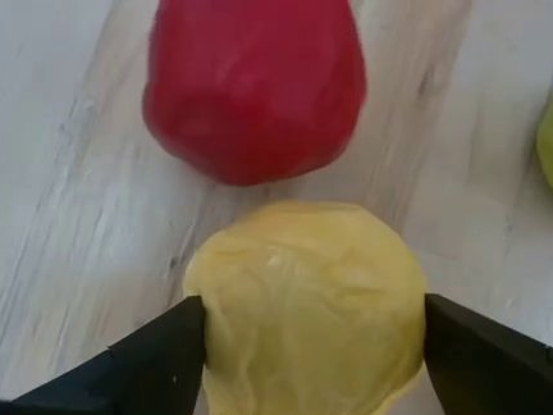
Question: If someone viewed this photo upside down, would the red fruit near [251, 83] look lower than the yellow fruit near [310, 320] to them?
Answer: Yes.

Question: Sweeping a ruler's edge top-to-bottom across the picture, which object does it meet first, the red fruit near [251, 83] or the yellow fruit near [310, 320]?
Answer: The red fruit.

